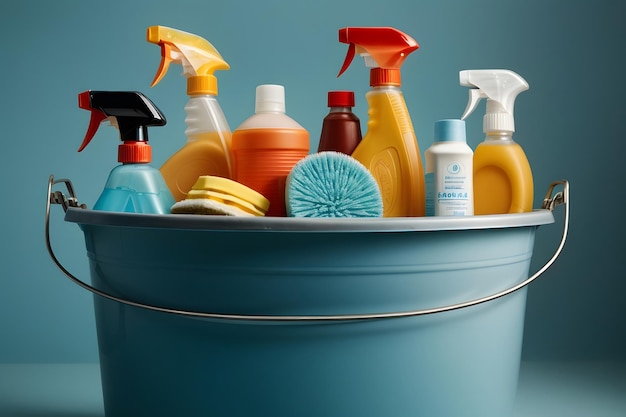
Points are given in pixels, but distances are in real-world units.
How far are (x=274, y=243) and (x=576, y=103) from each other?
3.34ft

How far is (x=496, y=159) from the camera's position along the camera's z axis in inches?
37.0

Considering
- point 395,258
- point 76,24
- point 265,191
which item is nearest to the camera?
point 395,258

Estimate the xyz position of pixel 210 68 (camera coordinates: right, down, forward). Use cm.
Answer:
(-14, -20, 102)

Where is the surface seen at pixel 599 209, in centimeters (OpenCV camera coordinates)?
(60, 0, 152)

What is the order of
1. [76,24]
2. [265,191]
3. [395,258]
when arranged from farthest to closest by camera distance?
[76,24] > [265,191] > [395,258]

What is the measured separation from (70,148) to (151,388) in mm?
839

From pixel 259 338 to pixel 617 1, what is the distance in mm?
1154

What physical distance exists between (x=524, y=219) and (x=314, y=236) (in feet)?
0.79

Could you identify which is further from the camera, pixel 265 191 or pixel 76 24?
pixel 76 24

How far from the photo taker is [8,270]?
59.5 inches

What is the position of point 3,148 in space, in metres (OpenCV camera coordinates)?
(-0.64, -0.12, 1.50)

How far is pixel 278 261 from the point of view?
0.70 meters

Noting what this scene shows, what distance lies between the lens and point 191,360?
2.48 feet

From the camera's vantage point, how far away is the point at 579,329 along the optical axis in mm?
1540

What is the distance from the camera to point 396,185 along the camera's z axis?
3.01 ft

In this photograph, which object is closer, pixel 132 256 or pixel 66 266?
pixel 132 256

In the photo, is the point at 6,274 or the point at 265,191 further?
the point at 6,274

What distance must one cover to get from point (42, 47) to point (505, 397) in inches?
45.1

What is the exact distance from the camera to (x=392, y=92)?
934 mm

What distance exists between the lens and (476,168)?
0.96 meters

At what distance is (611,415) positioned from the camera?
4.04 feet

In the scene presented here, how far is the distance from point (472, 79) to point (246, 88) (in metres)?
0.65
